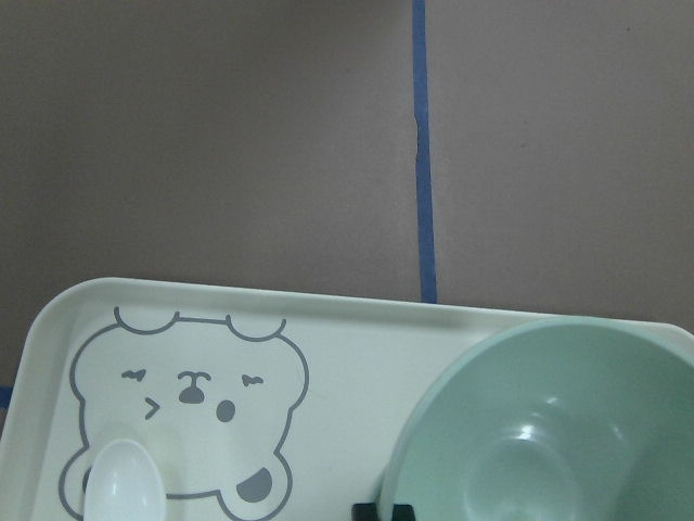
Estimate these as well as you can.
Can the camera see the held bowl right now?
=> Yes.
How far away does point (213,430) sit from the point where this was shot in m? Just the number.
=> 0.24
